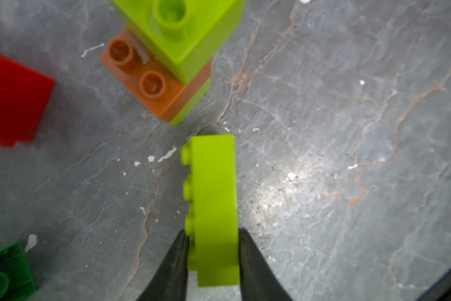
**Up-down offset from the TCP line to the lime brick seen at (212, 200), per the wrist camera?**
3.0 cm up

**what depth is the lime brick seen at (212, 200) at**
About 8.2 cm

